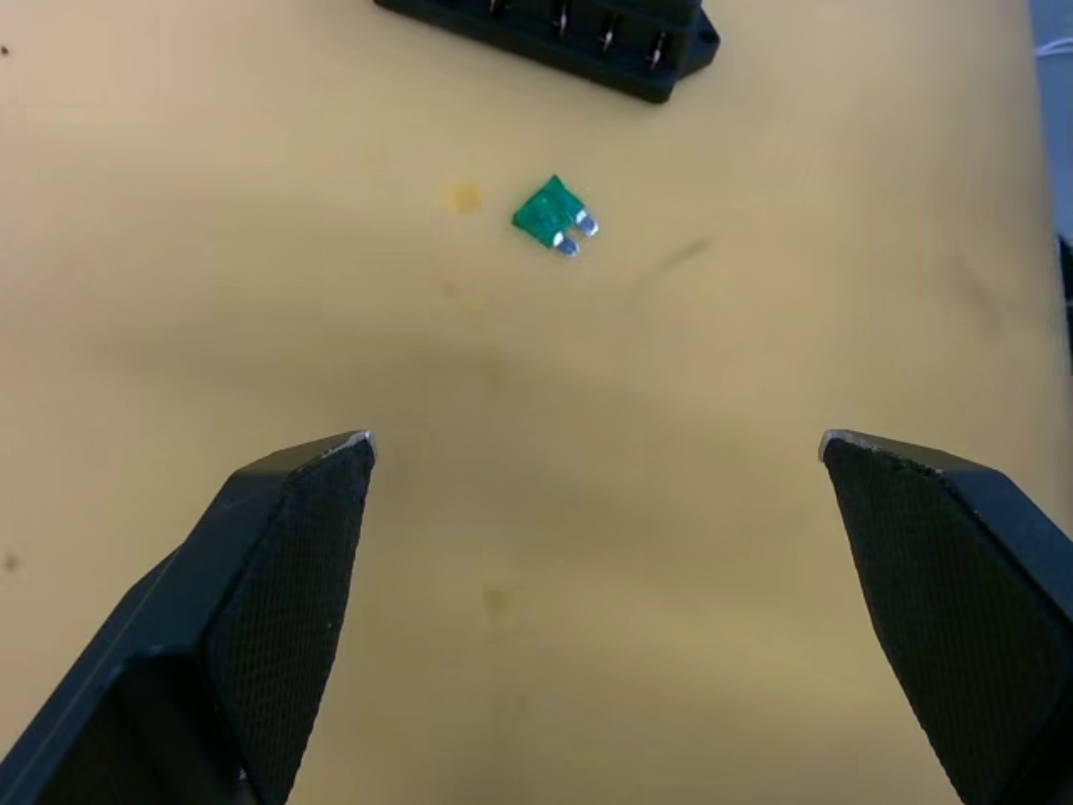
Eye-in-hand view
Input: I'd like to know the width of the green fuse at <554, 215>. Use cm.
Output: 1.8
Input: Estimate the camera's range to the green fuse at <554, 215>. Use cm.
Output: 18.0
